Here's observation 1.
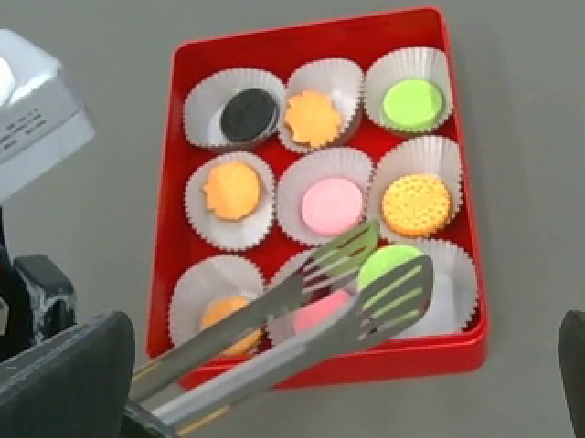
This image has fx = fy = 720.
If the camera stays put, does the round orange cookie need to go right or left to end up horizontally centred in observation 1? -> left
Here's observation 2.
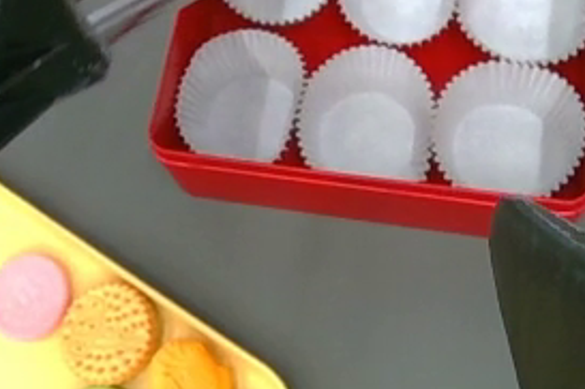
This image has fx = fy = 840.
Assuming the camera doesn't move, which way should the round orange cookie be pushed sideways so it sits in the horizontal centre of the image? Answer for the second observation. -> right
